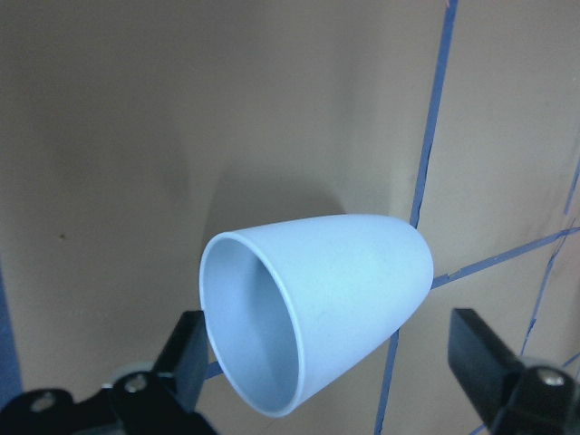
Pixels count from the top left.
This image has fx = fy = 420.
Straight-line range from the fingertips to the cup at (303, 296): 0.013 m.
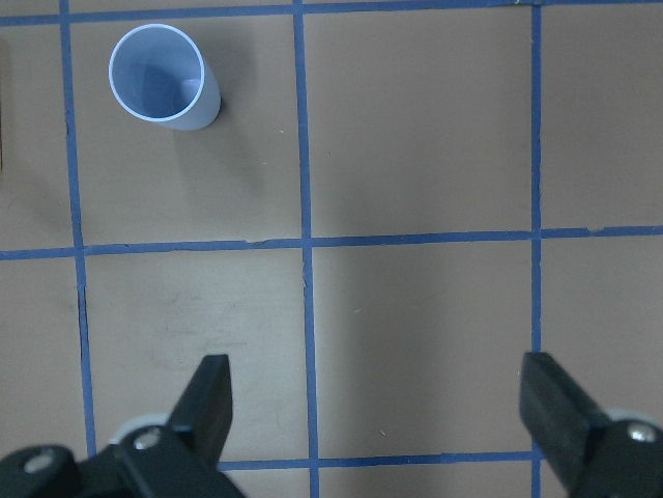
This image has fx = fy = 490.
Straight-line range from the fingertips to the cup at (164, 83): 0.420 m.
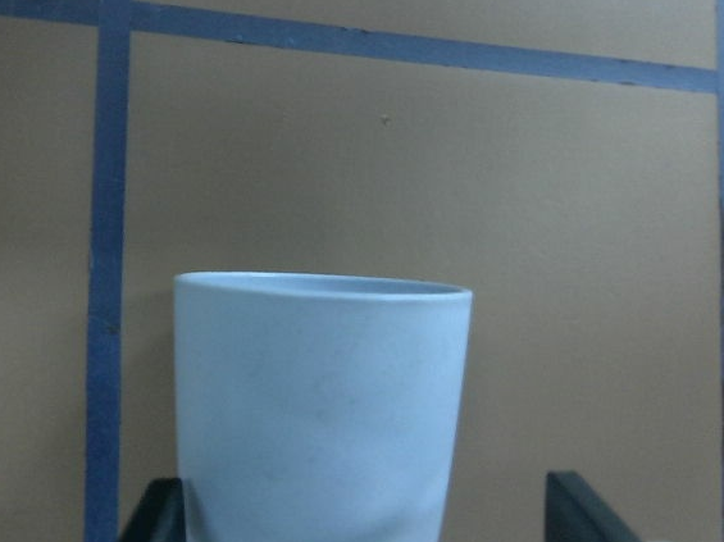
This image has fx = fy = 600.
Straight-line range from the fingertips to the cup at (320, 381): 0.040 m.
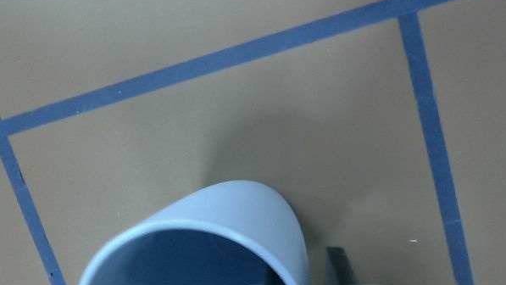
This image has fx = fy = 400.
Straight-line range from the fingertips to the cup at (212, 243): 0.081 m.
